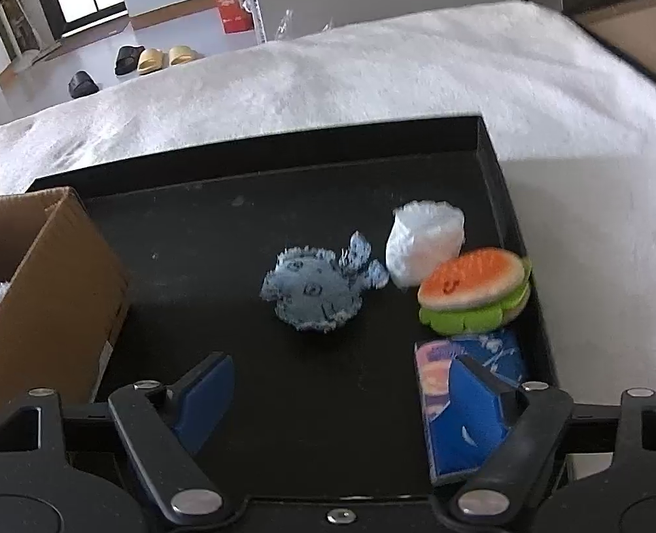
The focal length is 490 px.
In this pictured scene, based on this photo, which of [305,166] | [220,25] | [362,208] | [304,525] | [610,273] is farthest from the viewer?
[220,25]

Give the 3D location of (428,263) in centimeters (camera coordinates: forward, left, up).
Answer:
(24.9, -5.2, 0.2)

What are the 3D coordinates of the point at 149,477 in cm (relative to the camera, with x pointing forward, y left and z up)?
(6.3, 2.6, -3.1)

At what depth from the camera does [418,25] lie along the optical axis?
547 mm

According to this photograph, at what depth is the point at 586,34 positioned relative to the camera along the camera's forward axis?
1.521 ft

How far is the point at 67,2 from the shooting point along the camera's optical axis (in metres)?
2.485

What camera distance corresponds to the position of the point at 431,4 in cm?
139.1

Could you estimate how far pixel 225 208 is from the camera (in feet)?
1.144

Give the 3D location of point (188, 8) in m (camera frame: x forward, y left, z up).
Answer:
(2.273, 0.762, 1.372)

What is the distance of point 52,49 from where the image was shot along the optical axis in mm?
2486

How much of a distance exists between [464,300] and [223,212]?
199 mm

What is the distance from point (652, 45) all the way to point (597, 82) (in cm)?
18.1

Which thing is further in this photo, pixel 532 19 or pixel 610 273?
pixel 532 19

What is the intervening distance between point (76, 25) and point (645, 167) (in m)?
3.333

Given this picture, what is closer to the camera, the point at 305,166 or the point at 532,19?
the point at 305,166

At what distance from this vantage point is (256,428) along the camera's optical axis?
0.229 m

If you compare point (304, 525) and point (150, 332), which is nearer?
point (304, 525)

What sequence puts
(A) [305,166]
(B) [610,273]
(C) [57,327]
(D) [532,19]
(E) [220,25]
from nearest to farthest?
1. (C) [57,327]
2. (B) [610,273]
3. (A) [305,166]
4. (D) [532,19]
5. (E) [220,25]

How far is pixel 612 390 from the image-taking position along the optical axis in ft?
0.657

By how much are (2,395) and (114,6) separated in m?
3.178

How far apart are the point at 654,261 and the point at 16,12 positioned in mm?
3328

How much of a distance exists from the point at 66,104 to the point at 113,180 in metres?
0.325

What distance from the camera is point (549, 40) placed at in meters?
0.465
